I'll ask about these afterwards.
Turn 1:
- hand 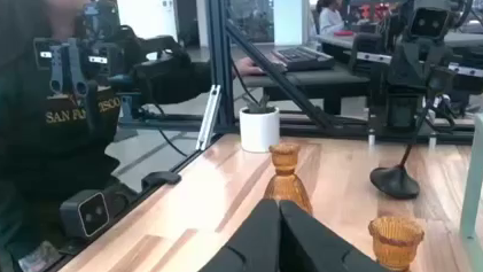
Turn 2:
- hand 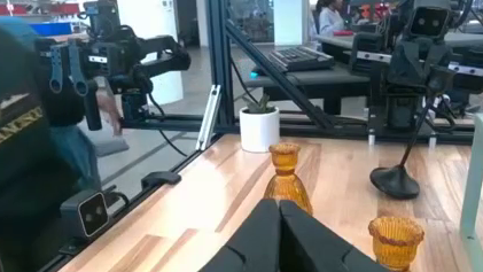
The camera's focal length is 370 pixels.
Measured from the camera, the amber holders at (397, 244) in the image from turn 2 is 26 centimetres away.
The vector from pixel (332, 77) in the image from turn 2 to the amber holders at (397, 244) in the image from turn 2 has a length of 84 centimetres.
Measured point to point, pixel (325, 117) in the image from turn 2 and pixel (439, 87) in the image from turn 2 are 26 centimetres apart.
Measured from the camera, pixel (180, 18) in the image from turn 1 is 345 centimetres away.
